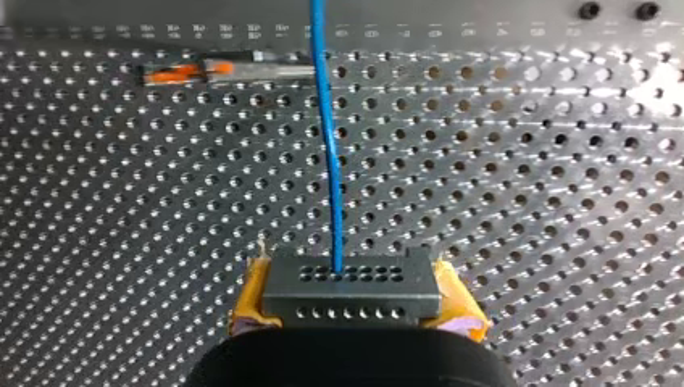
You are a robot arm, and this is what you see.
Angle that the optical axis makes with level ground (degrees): 70°
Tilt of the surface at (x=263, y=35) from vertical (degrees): 90°
